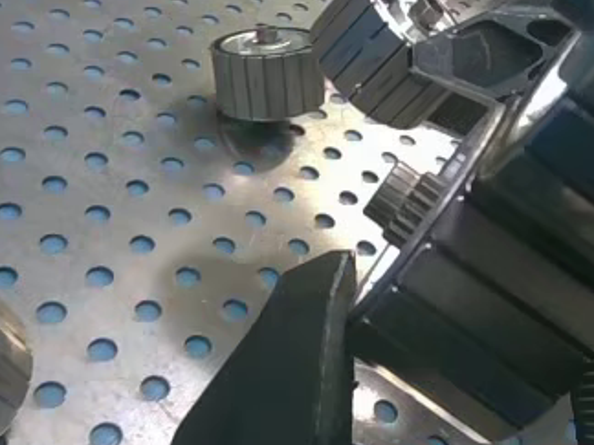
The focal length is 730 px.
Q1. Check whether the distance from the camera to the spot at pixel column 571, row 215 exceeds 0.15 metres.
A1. no

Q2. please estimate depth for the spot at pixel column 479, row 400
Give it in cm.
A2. ~7.5 centimetres

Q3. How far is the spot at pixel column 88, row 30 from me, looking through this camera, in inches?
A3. ~9.7 inches

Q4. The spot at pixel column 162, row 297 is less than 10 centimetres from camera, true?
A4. no

